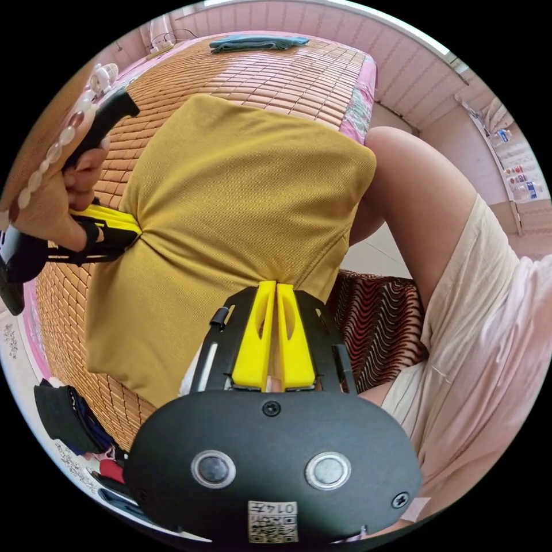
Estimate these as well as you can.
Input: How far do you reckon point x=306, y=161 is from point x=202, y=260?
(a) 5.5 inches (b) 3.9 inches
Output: (a) 5.5 inches
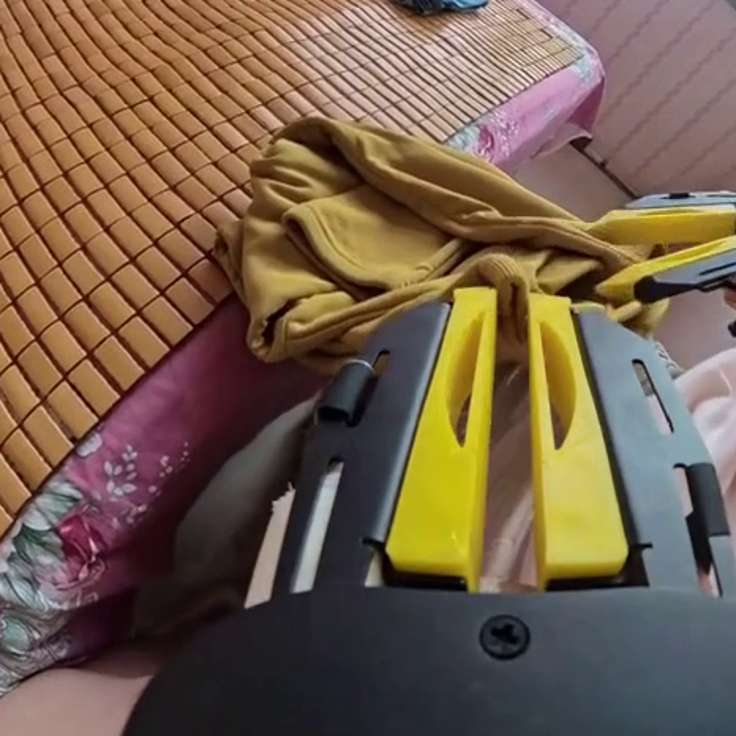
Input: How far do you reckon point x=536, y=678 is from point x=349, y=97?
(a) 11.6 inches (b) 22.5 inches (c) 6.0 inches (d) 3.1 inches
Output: (b) 22.5 inches
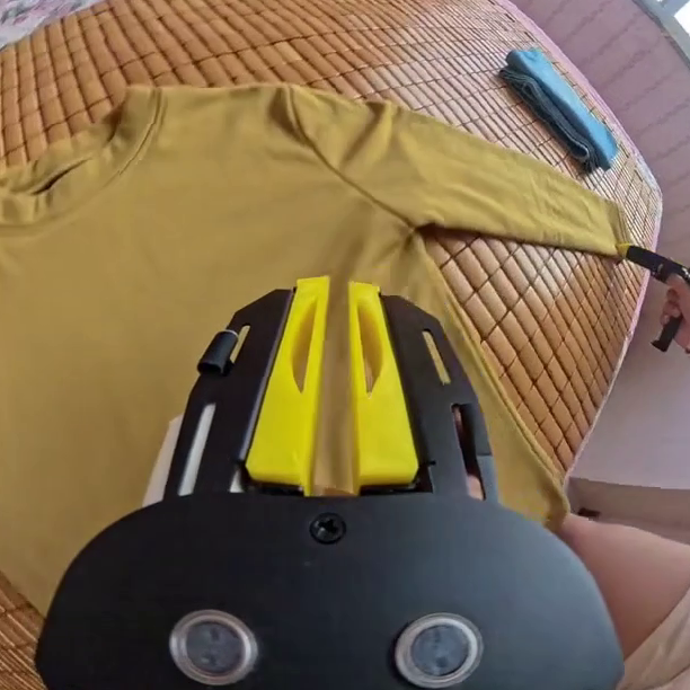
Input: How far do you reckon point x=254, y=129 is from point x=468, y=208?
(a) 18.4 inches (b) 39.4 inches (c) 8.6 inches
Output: (c) 8.6 inches
